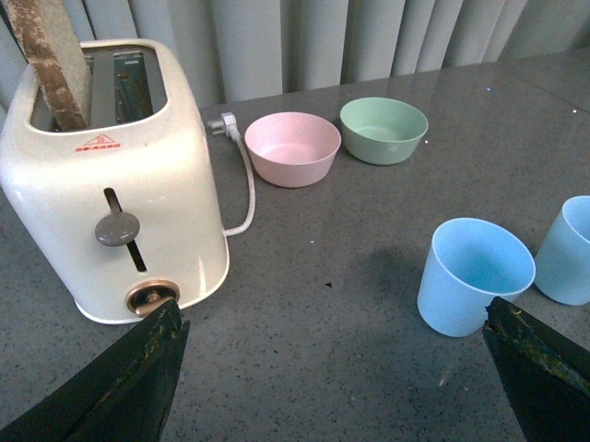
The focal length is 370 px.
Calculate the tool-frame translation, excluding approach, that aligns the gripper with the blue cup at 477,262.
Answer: right by 6.0 in and down by 4.7 in
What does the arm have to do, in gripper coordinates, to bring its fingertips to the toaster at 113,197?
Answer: left by 4.6 in, down by 0.9 in and forward by 4.7 in
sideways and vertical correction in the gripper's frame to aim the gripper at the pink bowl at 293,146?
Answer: left by 0.4 in and down by 3.4 in
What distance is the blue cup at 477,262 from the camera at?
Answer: 12.6 in
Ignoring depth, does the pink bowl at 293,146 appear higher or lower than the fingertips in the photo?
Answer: higher
